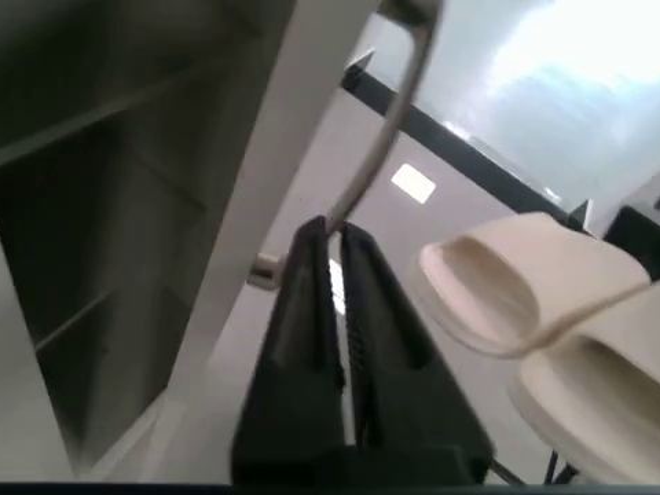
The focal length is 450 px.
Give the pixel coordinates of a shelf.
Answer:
[73, 123]

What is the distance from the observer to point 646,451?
0.18 meters

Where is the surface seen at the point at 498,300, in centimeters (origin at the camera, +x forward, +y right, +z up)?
(24.1, 8.7, -2.8)

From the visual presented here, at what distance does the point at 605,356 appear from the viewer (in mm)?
210

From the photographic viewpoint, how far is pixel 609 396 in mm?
198

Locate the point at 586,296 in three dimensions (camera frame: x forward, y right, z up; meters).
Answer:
(0.238, 0.131, -0.025)

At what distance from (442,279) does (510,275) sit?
0.04 meters

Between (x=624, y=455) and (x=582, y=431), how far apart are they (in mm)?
17

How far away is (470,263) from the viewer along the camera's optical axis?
25.6cm

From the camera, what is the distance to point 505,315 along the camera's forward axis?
0.773 feet

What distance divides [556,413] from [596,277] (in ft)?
0.30

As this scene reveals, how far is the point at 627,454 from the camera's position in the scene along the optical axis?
18.3 cm

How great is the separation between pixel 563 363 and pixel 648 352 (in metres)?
0.03

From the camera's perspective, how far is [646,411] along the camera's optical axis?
193mm

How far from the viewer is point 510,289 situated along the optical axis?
241 millimetres
